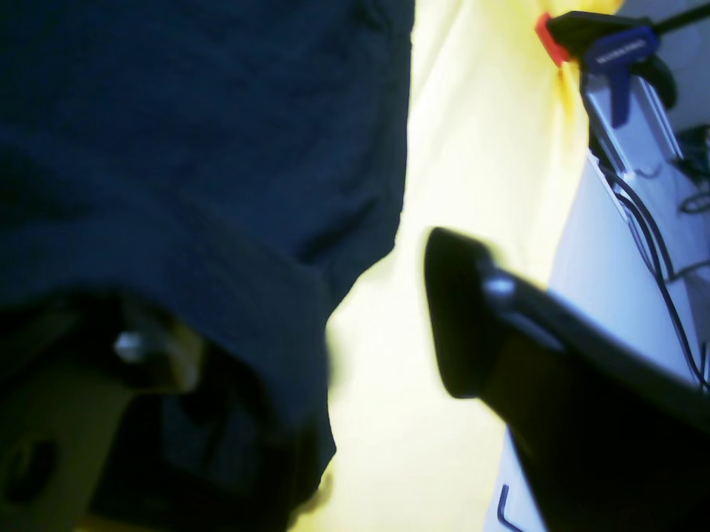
From where the picture was taken, the cloth at (133, 184) is about 15.5 cm away.
The z-distance from the camera to the surface at (506, 126) is 40.9 cm.
The surface at (588, 254) lies at roughly 50.4 cm from the camera.
In the depth comparison of the surface at (330, 80) and the surface at (154, 99), the closer one is the surface at (154, 99).
The surface at (314, 480) appears at a camera distance of 20.5 cm.
